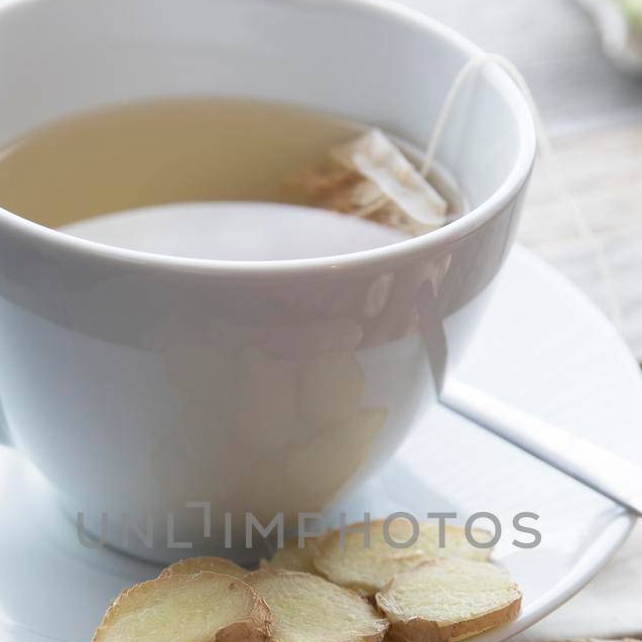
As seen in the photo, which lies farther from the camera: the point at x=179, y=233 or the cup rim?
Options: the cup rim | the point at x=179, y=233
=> the point at x=179, y=233
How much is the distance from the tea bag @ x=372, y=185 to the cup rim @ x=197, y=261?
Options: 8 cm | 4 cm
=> 8 cm
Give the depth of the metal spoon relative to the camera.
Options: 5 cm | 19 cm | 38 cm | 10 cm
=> 38 cm
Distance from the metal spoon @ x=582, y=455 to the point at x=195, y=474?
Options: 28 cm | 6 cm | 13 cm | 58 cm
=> 6 cm
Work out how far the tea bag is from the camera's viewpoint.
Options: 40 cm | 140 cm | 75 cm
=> 40 cm
